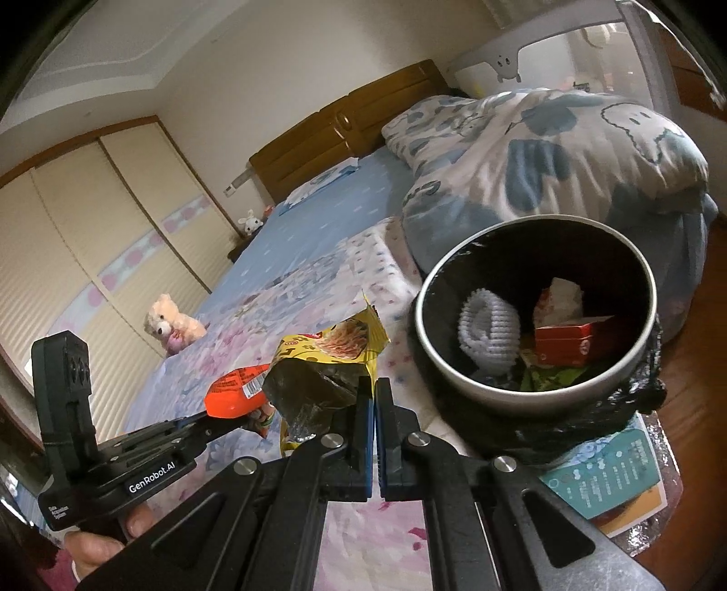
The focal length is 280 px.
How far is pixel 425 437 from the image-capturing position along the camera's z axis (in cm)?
7.9

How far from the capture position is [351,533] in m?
0.13

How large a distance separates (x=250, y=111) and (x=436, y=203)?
2.40m

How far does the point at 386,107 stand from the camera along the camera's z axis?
1.75 meters

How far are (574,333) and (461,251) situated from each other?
138 mm

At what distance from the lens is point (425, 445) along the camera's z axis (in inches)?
2.96

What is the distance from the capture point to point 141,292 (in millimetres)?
1403

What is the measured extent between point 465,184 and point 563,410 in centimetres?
33.8

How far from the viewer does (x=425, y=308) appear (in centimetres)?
23.5

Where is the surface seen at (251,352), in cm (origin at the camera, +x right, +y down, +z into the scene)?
(-17.3, 5.9, 38.5)

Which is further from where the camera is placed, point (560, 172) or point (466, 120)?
point (466, 120)

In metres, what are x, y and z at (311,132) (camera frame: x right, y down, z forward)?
(-0.474, -1.451, 1.902)

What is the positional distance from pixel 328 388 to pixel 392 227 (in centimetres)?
41.5

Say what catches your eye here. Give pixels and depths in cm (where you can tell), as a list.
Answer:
- round trash bin (495, 395): 14.2 cm
- yellow snack bag (331, 349): 11.9 cm
- teddy bear (170, 323): 64.6 cm
- teal leaflet (604, 476)

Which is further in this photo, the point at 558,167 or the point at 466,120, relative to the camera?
the point at 466,120

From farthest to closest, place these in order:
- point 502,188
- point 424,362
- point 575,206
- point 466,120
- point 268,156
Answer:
point 268,156, point 466,120, point 502,188, point 575,206, point 424,362

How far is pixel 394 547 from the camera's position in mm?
115

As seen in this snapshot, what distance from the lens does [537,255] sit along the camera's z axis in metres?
0.25
